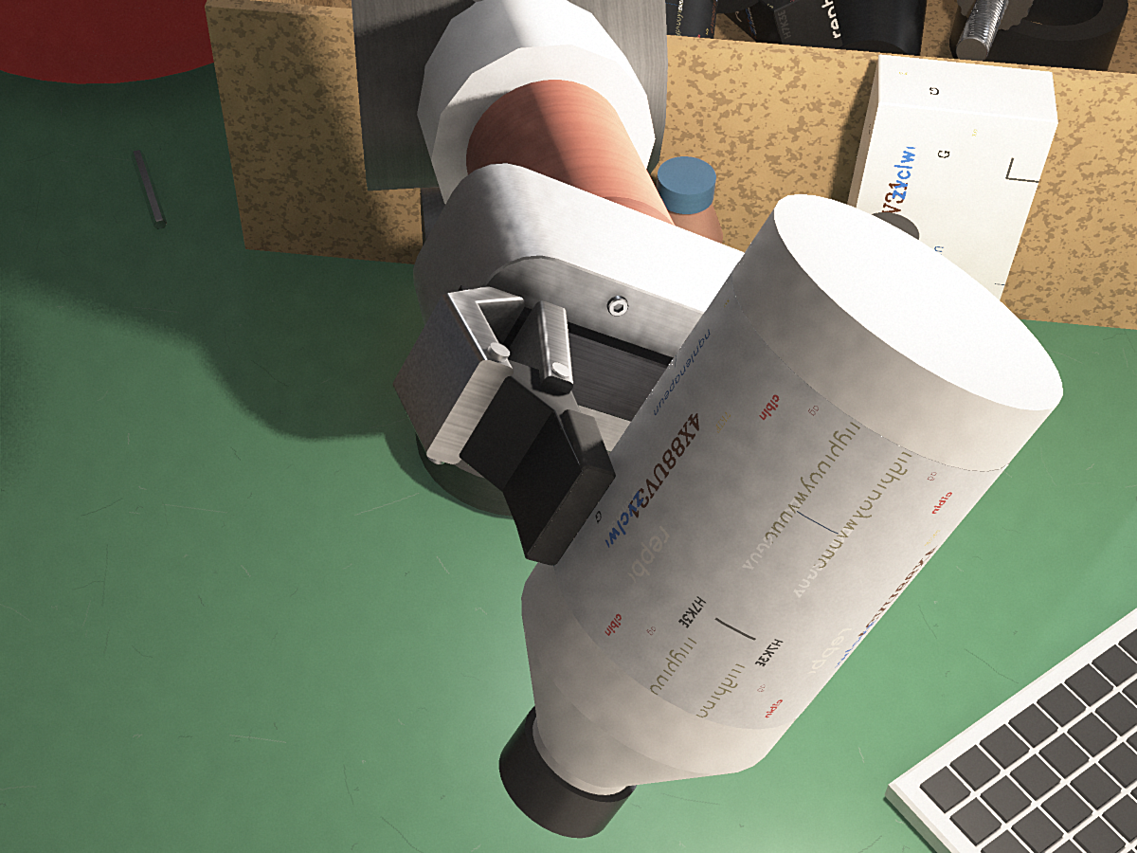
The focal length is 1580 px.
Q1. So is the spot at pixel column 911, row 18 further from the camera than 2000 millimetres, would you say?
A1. no

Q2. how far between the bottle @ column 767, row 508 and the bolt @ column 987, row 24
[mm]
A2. 762 millimetres

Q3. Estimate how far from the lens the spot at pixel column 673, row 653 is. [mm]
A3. 309 millimetres

